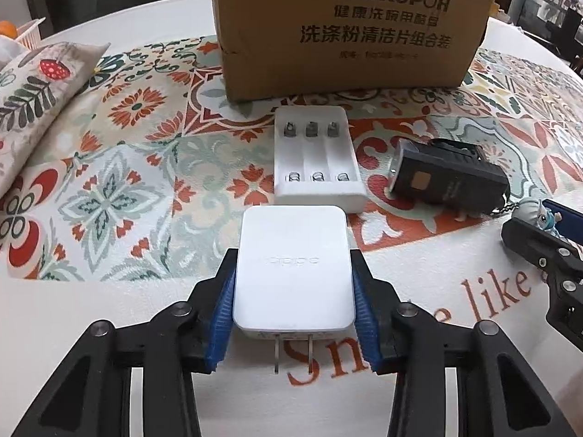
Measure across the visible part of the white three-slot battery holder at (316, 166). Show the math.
Actual size ≈ 4.7 cm
Edge pixels: (274, 159), (356, 159)
Size in the image = 356 − 274 = 82 px
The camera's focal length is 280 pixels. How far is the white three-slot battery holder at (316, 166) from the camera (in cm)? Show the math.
Distance from the camera = focal length × actual size ÷ size in the image = 280 × 4.7 ÷ 82 = 16.0 cm
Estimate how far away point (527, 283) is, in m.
0.12
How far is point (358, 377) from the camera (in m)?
0.10
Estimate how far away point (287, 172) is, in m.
0.15
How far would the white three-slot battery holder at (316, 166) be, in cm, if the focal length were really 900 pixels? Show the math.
Distance from the camera = focal length × actual size ÷ size in the image = 900 × 4.7 ÷ 82 = 51.6 cm
